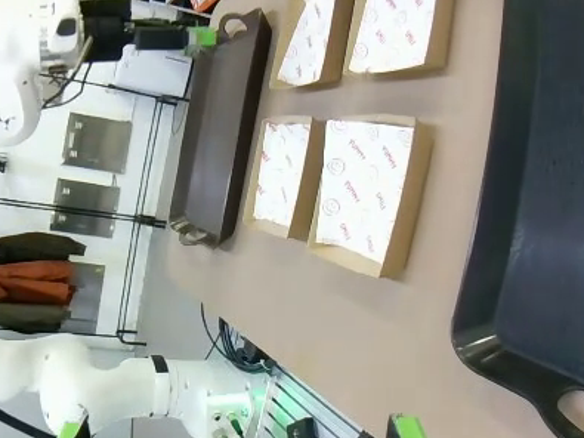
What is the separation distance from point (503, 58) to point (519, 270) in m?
0.156

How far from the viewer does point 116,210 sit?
3995 millimetres

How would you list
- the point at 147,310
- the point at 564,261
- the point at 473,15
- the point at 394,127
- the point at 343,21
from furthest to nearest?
the point at 147,310, the point at 343,21, the point at 394,127, the point at 473,15, the point at 564,261

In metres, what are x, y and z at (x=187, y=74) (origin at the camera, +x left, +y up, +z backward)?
(0.810, 1.161, -4.127)

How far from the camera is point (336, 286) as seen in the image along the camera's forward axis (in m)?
0.567

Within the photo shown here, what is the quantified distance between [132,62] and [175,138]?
0.693m

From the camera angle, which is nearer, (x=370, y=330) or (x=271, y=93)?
(x=370, y=330)

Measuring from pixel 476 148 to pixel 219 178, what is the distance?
0.544 metres

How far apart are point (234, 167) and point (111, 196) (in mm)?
3415

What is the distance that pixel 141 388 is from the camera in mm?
880

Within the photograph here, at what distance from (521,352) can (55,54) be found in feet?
1.864

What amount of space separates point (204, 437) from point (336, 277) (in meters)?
0.541

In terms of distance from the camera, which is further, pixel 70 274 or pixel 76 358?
pixel 70 274

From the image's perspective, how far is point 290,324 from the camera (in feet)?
2.083

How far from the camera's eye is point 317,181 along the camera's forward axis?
2.062ft

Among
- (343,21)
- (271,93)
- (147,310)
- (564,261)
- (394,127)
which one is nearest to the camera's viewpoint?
(564,261)

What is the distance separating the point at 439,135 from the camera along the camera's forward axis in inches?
18.41

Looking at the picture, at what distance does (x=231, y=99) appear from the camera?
90.6cm

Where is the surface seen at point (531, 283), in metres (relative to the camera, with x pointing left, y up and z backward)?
(-0.170, -0.041, -0.353)

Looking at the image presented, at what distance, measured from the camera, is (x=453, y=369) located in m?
0.409

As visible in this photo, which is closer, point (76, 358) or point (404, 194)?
point (404, 194)

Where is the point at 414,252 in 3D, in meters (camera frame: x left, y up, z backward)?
(-0.110, -0.028, -0.473)

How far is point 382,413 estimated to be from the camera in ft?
1.544
